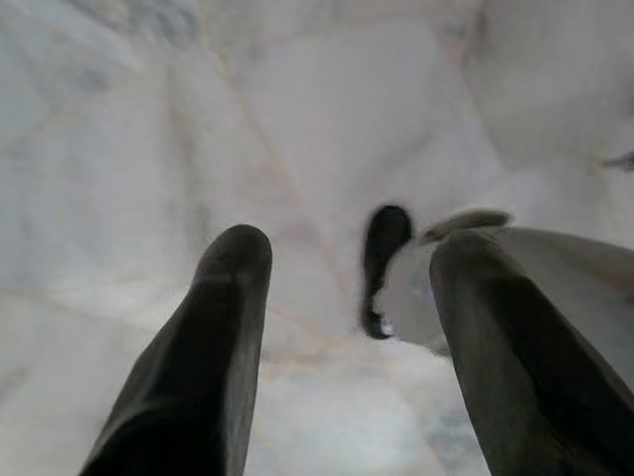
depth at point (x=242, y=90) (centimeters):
61.0
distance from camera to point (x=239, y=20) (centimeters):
60.1
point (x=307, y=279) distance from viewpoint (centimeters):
63.4
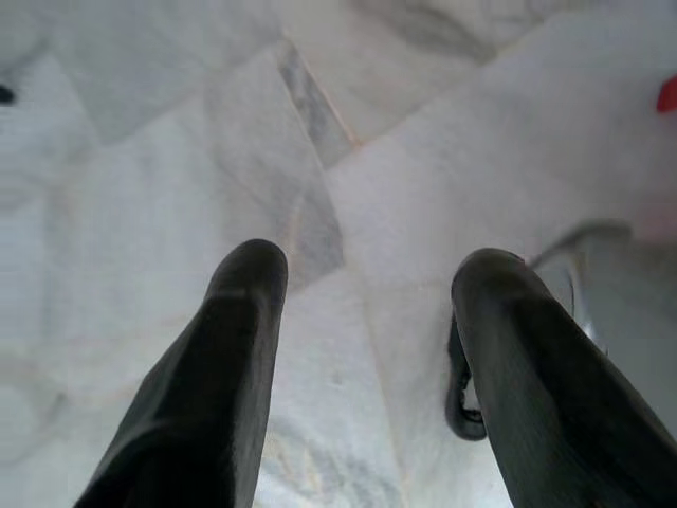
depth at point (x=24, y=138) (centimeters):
77.9
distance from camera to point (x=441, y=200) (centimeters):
58.9
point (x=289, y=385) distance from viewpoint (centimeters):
60.4
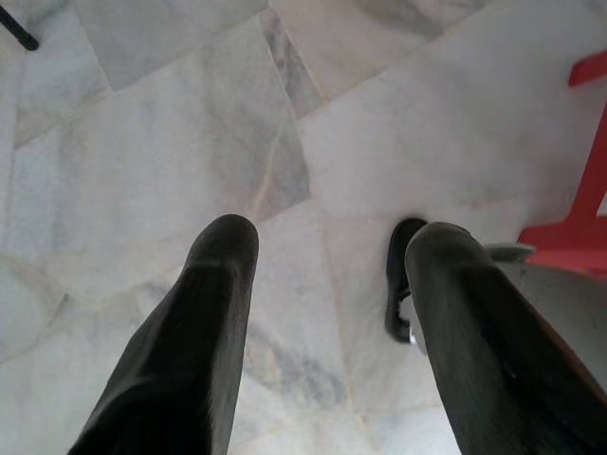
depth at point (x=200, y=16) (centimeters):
68.2
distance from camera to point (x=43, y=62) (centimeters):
71.6
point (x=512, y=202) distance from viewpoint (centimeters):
62.0
